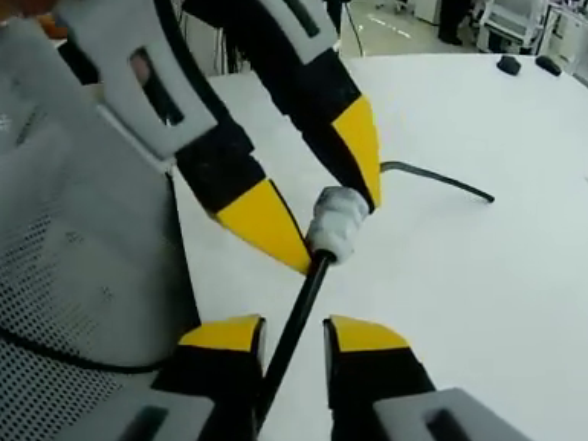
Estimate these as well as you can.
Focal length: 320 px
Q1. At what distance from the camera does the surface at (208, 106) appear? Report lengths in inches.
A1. about 3.6 in

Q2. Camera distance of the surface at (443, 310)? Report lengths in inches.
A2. about 9.7 in

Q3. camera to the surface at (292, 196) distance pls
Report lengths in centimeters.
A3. about 33.0 cm

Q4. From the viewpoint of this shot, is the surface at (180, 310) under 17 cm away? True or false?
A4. false

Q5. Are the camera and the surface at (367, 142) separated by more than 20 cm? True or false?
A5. false

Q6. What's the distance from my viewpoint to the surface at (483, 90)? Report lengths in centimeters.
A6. about 52.6 cm

